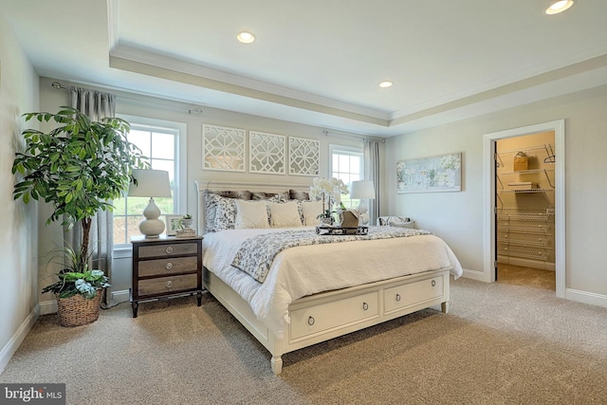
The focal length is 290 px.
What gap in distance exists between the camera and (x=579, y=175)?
3332mm

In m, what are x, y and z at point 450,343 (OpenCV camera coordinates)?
(1.15, 1.11, 2.27)

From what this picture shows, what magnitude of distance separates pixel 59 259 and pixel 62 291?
63 centimetres

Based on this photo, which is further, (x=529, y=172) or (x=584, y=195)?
(x=529, y=172)

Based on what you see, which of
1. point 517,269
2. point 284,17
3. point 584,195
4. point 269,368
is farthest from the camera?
point 517,269

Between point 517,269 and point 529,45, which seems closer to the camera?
point 529,45

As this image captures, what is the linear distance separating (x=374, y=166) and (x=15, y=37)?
4.85 meters

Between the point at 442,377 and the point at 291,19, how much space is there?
284 centimetres

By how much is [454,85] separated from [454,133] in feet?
3.55

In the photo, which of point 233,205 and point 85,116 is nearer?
point 85,116

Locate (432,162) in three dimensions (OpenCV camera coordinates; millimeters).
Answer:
(2151, -667, 4852)

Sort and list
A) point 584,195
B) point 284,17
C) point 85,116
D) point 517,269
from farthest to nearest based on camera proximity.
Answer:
point 517,269 > point 584,195 > point 85,116 > point 284,17

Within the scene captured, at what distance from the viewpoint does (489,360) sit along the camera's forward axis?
2020 mm

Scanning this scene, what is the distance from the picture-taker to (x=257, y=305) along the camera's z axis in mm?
1914

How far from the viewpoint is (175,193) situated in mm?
3740

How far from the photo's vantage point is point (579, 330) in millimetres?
2512

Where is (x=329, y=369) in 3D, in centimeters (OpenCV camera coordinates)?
(17, 111, 193)

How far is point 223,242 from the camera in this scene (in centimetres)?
293

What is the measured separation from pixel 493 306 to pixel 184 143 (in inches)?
161

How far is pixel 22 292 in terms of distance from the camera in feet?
7.87

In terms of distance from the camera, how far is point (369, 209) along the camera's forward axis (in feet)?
17.9

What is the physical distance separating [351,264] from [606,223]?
306 cm

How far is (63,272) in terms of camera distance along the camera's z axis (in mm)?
2734
